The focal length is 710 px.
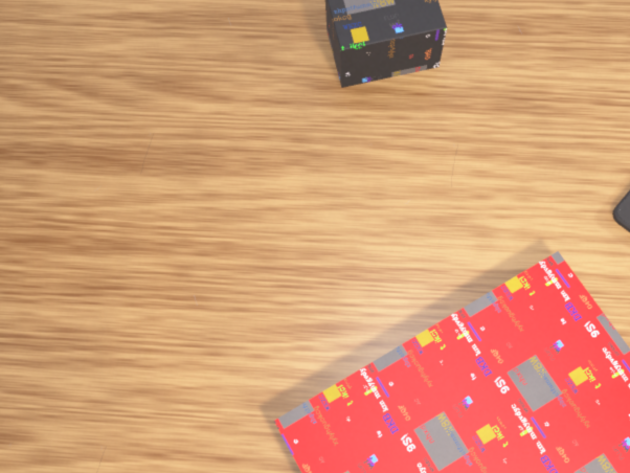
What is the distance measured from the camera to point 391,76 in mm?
608

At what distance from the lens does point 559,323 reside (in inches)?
20.08

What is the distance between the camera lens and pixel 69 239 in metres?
0.576

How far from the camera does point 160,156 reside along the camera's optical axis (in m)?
0.596

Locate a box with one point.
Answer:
(383, 31)

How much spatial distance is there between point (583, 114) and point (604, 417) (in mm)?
249

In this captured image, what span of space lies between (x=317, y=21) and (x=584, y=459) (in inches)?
16.40

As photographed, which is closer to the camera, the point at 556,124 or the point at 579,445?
the point at 579,445

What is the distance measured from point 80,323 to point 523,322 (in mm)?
337

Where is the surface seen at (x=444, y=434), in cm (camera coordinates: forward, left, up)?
(48.9, -8.9, -13.7)

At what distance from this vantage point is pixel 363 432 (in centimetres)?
49.2

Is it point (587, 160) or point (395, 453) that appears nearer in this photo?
point (395, 453)

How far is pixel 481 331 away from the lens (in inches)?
20.12

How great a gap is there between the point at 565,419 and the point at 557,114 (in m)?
0.251

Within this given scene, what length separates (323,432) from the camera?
0.494m

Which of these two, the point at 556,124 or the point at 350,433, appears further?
the point at 556,124

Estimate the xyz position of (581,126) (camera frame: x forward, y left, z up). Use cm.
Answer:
(58.6, -22.1, 9.2)

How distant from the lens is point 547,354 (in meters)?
0.503
